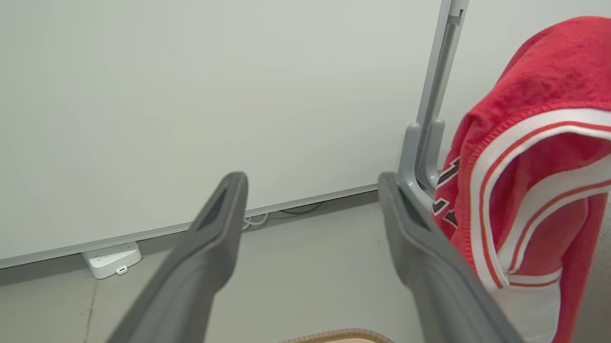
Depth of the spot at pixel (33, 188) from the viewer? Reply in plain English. About 23.6 inches from the camera.
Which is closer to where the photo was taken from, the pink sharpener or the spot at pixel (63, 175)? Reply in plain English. I'd need a view that shows the pink sharpener, and this one doesn't.
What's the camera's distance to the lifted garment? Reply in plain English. Maybe 6.9 inches.
